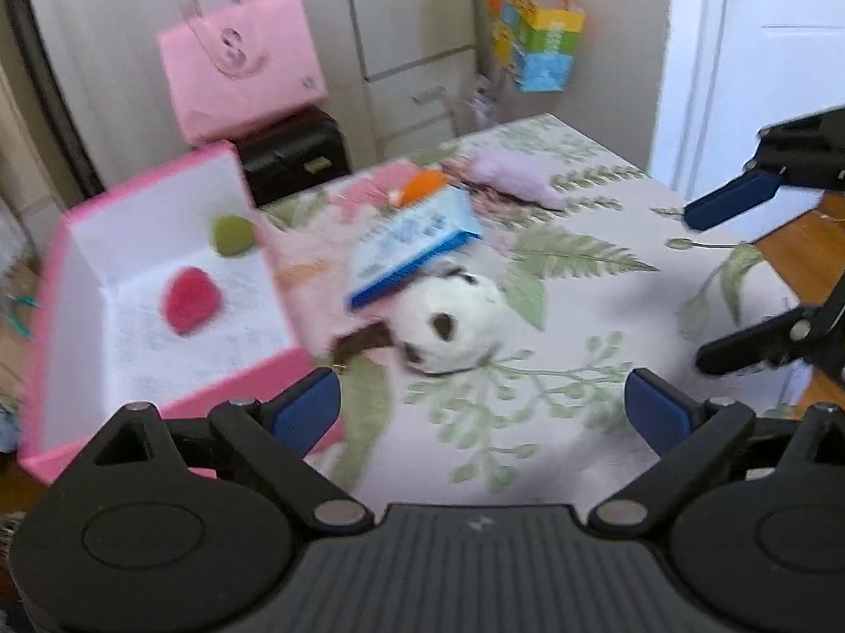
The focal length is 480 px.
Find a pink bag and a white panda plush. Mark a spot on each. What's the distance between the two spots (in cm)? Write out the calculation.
Pink bag: at (240, 66), depth ~ 82.3 cm
White panda plush: at (448, 319), depth ~ 30.2 cm
Gap in the image plane ~ 62.4 cm
Depth gap = 82.3 - 30.2 = 52.1 cm
Total distance = sqrt(gap in the image plane**2 + depth gap**2) = sqrt(62.4**2 + 52.1**2) = 81.3 cm
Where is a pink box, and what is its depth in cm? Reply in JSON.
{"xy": [104, 348], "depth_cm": 35.4}
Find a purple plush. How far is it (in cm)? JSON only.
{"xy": [512, 173], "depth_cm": 45.2}
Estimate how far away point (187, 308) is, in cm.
36.3
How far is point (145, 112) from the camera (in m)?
0.832
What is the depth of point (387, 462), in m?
0.298
